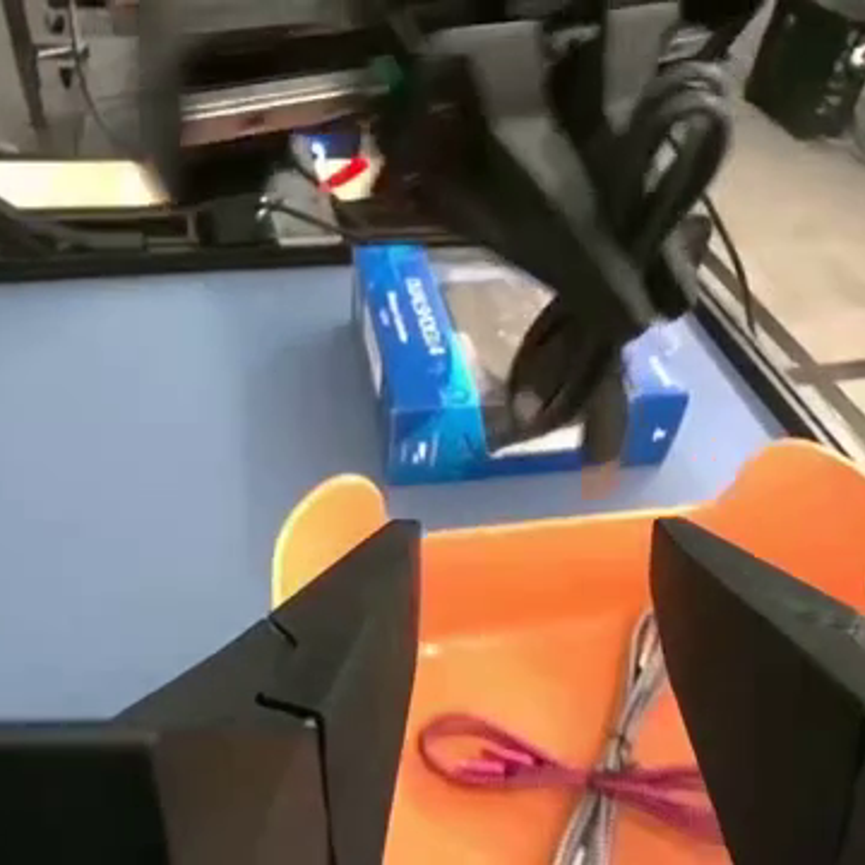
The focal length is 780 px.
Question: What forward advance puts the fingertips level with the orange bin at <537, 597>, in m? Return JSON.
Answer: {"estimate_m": 0.247}

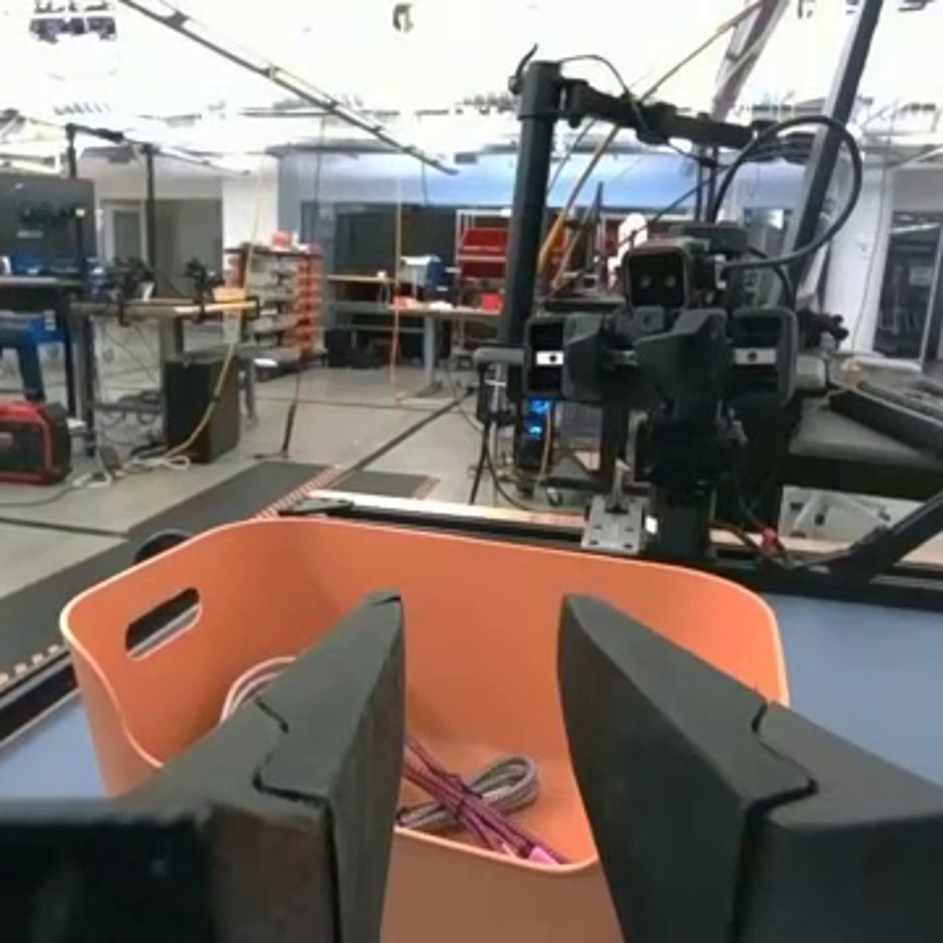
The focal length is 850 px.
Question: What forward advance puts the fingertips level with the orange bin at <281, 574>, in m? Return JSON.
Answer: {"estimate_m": 0.330}

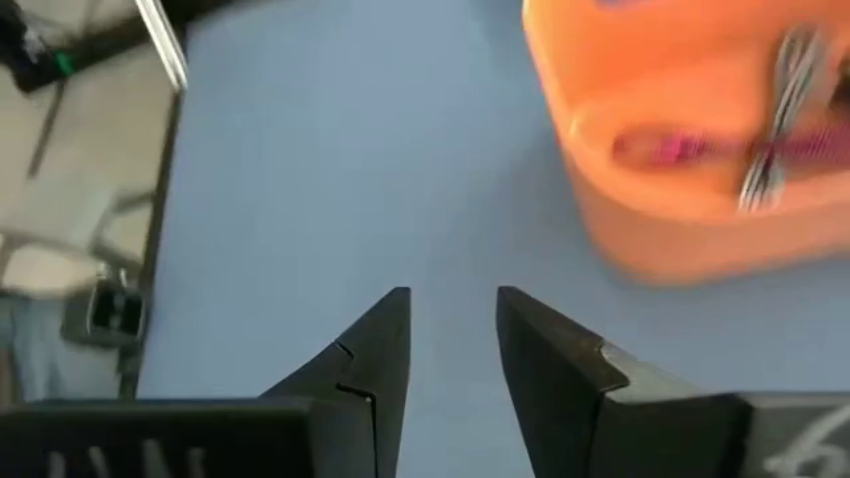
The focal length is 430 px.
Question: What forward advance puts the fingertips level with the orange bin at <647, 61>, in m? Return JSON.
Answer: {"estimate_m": 0.237}

